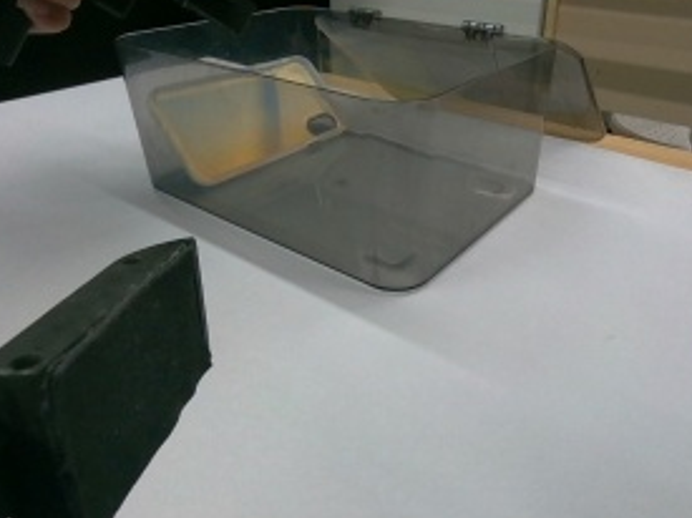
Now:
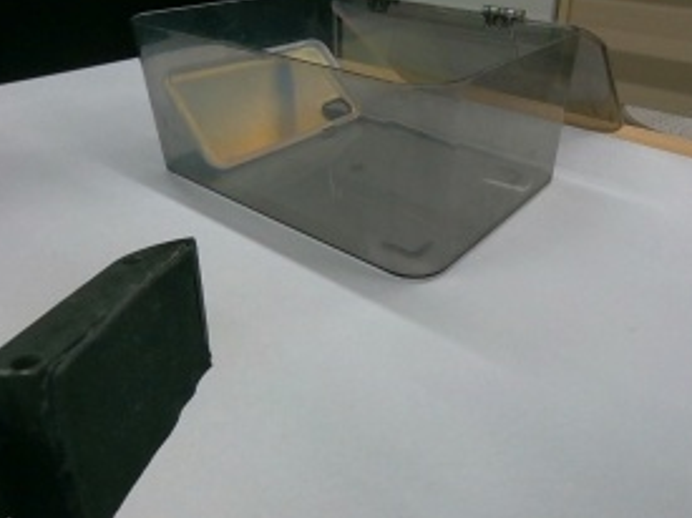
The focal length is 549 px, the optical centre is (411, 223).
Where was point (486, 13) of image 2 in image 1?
[466, 28]
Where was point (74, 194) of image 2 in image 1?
[60, 214]
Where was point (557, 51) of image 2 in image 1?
[536, 64]
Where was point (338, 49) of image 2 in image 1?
[324, 64]
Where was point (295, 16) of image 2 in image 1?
[280, 33]
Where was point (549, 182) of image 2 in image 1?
[531, 192]
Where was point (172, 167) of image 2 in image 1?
[158, 185]
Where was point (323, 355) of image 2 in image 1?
[306, 369]
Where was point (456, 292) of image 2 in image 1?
[439, 304]
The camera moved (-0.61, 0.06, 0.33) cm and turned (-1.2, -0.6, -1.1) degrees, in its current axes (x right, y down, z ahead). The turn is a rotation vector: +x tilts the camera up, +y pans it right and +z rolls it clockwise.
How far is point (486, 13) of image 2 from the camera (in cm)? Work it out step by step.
In image 1: (466, 28)
Lens distortion: small
With the camera's turn undone = (466, 28) rotated by (1.2, 0.6, 1.1) degrees = (476, 16)
Parallax in x = 476 - 486 = -10 px
Pixels from centre = 476 - 411 = 65 px
Depth = (focal length · move right - pixels from centre · move ahead) / parallax = (549 · (-0.61) - 65 · 0.33) / (-10) = (-334.89 - 21.45) / (-10) = -356.34 / (-10) = 35.6 cm
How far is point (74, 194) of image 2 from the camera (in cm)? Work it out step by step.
In image 1: (60, 214)
Lens distortion: small
With the camera's turn undone = (60, 214) rotated by (1.2, 0.6, 1.1) degrees = (68, 196)
Parallax in x = 68 - 74 = -6 px, too small to triangulate
Depth by eye ≈ 33.7 cm
